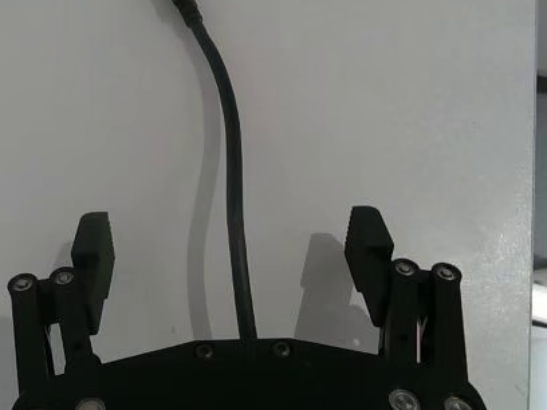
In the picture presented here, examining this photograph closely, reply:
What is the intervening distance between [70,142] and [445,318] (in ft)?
0.455

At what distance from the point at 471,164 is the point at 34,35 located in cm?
17.5

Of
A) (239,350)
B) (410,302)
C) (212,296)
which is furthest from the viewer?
(212,296)

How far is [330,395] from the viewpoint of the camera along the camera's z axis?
0.107 meters

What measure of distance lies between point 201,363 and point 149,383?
0.039 ft

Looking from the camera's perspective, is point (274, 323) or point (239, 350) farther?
point (274, 323)

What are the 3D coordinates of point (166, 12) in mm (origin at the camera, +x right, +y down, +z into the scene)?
(-43, -77, 207)

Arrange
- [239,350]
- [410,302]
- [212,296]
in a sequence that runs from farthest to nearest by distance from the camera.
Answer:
[212,296] → [410,302] → [239,350]

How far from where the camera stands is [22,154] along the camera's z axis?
186 millimetres

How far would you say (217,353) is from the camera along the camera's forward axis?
0.377 feet

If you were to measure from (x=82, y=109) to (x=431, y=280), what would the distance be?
0.135 m

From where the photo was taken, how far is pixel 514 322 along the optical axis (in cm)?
18.9

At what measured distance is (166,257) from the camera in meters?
0.183

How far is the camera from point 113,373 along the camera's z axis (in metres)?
0.108

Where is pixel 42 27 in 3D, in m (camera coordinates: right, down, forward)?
(-0.092, -0.071, 0.199)

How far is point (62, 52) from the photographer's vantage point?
198 mm

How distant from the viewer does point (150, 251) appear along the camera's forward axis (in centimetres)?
18.2

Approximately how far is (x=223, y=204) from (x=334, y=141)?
48 millimetres

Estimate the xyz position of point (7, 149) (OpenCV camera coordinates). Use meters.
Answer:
(-0.099, -0.021, 0.186)

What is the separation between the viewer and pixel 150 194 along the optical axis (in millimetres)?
187

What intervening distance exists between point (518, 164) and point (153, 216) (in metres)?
0.136

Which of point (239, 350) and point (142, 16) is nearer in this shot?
point (239, 350)

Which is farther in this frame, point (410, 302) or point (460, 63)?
point (460, 63)
